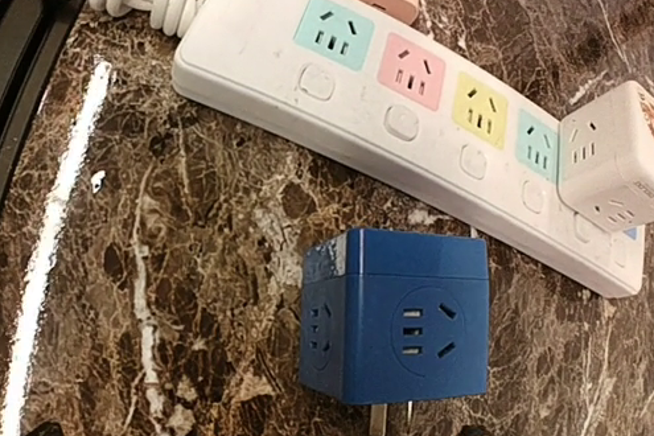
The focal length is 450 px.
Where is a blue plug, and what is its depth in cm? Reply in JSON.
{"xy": [394, 301], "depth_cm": 14.3}
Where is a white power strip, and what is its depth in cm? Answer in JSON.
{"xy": [282, 53], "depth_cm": 18.6}
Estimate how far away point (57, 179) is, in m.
0.185
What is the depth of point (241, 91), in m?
0.181
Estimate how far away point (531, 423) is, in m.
0.213
